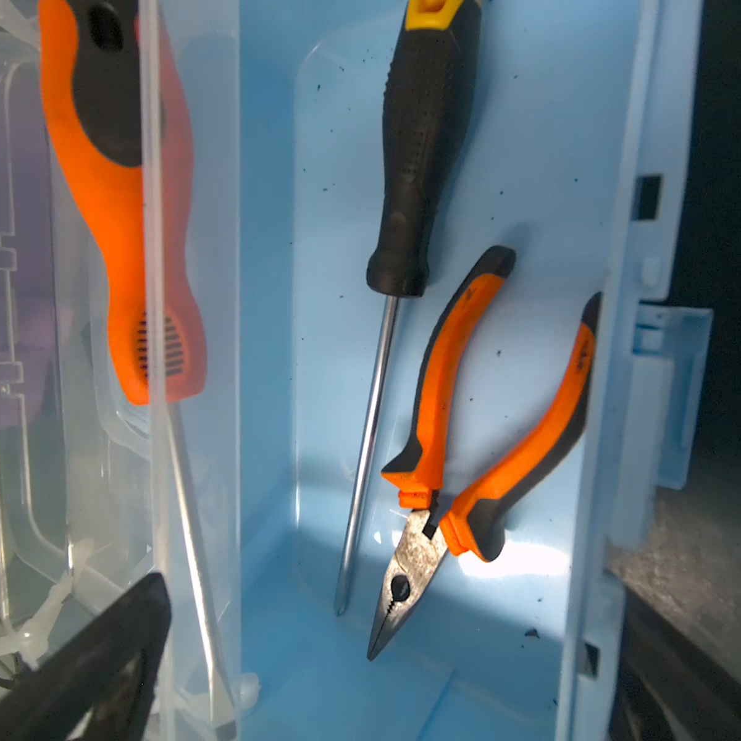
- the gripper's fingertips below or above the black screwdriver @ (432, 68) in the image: Below.
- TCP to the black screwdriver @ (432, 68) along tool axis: 0.102 m.
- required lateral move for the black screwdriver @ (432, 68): Right.
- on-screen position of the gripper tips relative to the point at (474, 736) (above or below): Above.
